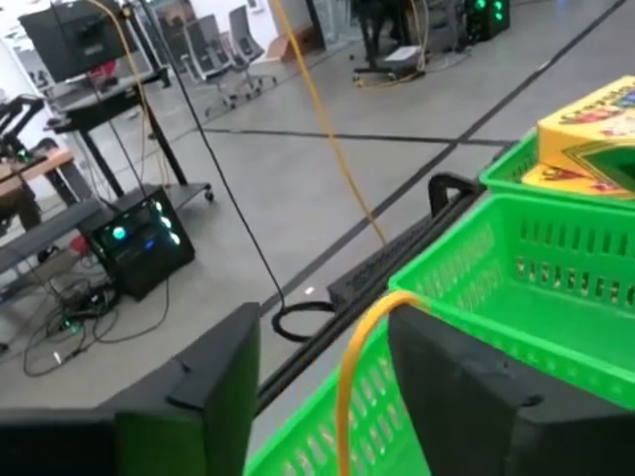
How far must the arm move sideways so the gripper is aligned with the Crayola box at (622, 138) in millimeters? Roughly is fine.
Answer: right 164
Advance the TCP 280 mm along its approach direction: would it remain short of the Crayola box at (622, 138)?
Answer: No.
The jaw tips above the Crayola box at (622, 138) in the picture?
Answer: No.
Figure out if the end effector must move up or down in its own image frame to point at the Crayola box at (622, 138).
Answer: up
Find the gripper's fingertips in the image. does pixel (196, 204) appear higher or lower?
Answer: Higher.
